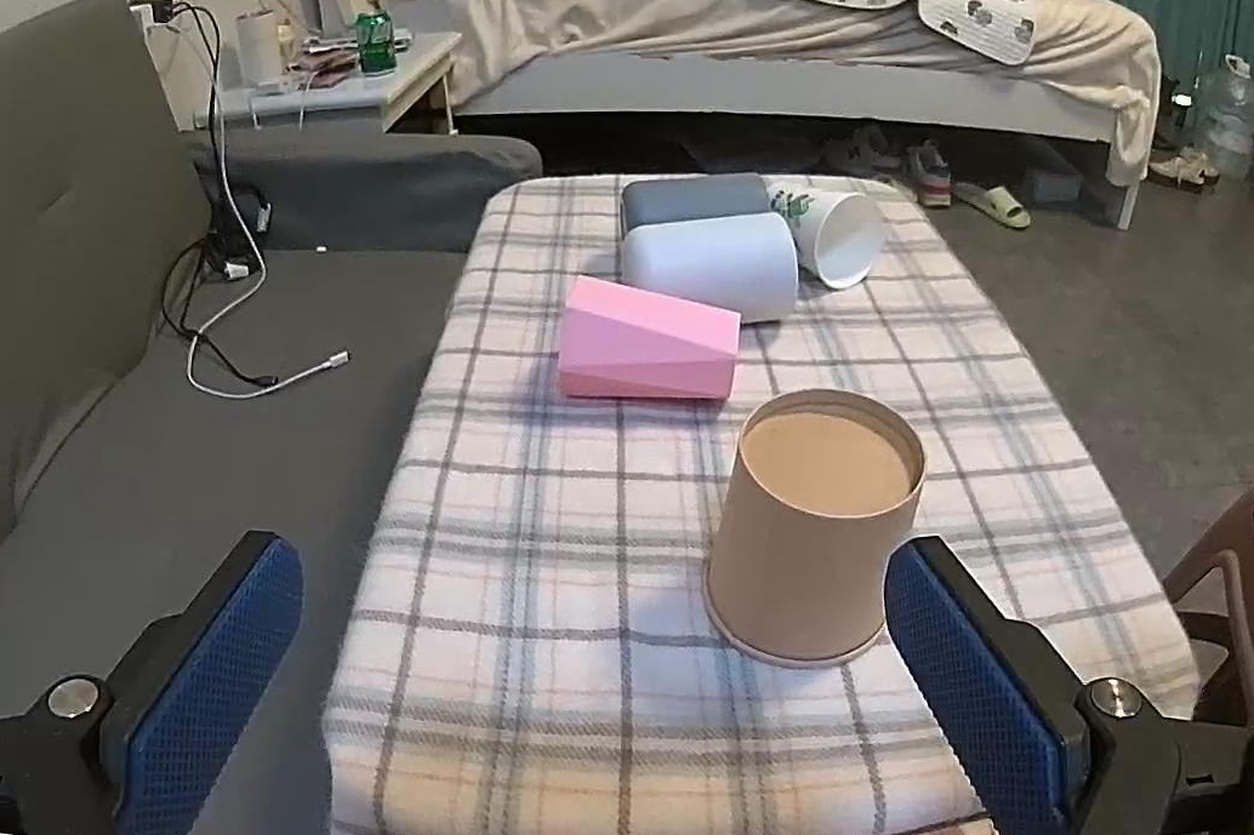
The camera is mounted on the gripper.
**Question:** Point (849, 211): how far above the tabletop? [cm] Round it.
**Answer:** 6 cm

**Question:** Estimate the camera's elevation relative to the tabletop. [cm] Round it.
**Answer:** 28 cm

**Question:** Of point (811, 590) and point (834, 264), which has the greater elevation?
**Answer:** point (811, 590)

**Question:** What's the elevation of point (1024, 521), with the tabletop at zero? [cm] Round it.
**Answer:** 0 cm

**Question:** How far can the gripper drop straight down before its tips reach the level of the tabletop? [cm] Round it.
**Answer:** 18 cm

